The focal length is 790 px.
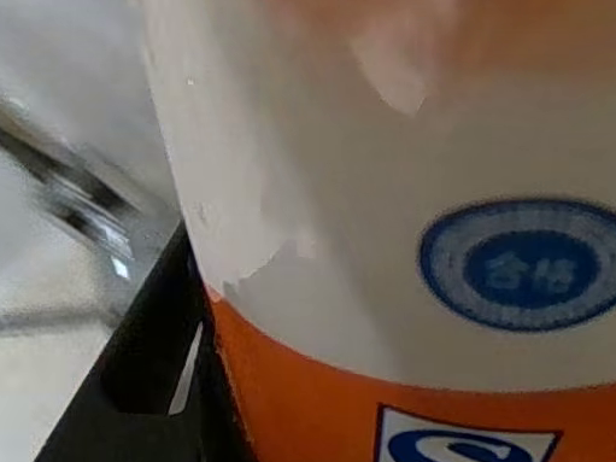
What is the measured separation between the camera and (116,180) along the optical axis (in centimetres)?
42.6

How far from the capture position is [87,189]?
1.344ft

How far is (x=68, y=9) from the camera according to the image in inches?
16.36

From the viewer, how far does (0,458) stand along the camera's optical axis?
501 mm

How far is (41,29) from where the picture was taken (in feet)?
1.37

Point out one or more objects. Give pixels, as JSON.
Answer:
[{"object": "orange-and-white detergent bottle", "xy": [482, 138]}]

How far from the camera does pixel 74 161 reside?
40.3cm

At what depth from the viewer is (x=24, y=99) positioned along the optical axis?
0.44 m

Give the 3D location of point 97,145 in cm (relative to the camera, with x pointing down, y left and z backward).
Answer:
(-5.1, 12.5, -47.3)

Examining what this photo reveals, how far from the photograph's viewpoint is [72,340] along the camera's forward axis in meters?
0.53

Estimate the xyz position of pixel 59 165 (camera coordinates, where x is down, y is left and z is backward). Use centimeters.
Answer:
(-3.3, 12.3, -39.7)
